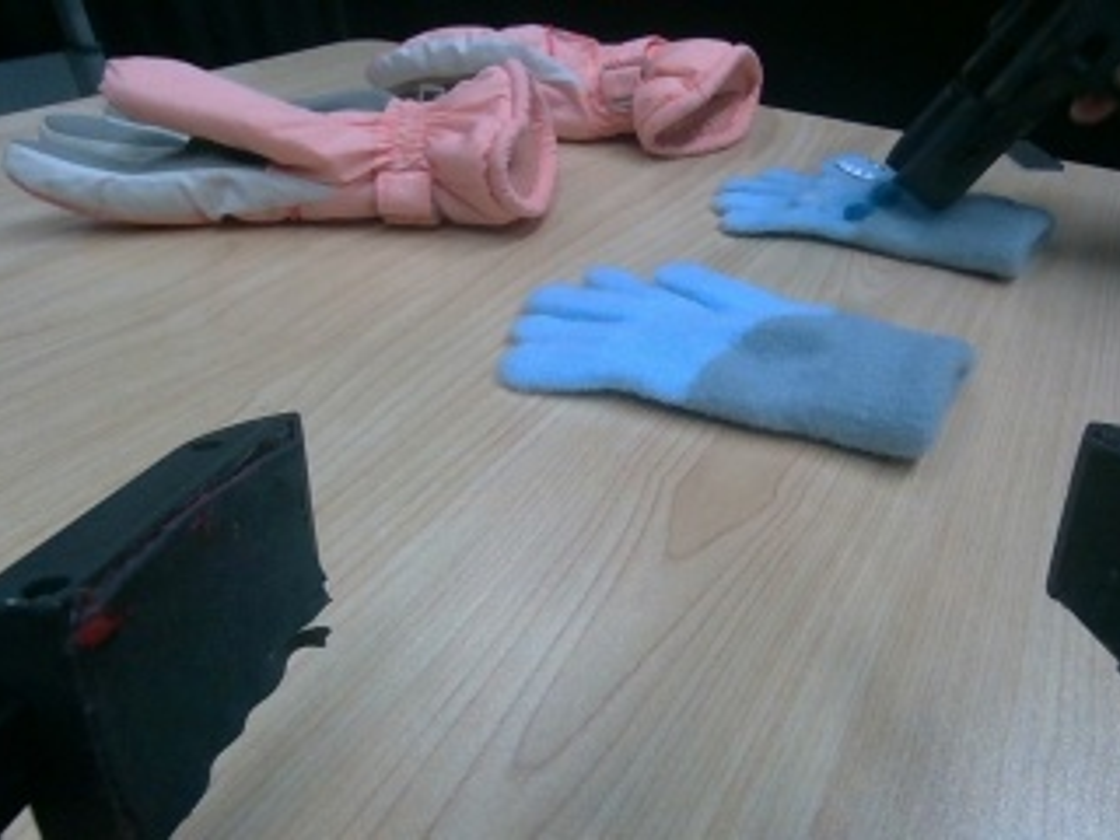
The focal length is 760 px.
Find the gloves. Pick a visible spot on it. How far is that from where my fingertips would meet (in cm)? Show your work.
Where the fingertips would meet: at (677, 471), depth: about 11.4 cm
Gloves: at (736, 351), depth: about 22.2 cm
Ahead = object depth - fingertip depth = 22.2 - 11.4 = 10.8 cm
Right of the fingertips: about 2.7 cm
Down from the fingertips: about -2.8 cm
Total distance = sqrt(ahead^2 + right^2 + down^2) = sqrt(10.8^2 + 2.7^2 + (-2.8)^2) = 11.5 cm
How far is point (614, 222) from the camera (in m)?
0.33
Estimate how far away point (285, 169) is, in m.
0.30
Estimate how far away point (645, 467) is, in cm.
19.9
